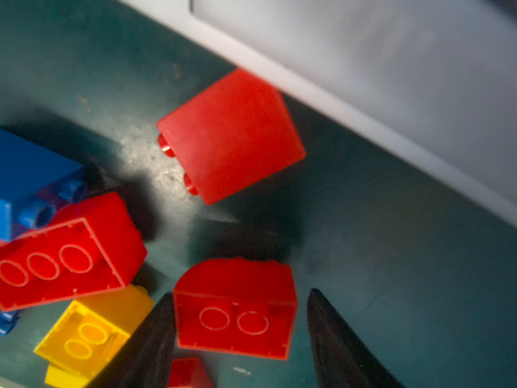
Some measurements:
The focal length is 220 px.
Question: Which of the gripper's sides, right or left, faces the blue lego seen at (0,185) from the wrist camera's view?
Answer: Left

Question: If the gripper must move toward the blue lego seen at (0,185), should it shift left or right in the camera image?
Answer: Left

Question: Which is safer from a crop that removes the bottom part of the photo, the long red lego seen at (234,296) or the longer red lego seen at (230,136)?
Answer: The longer red lego

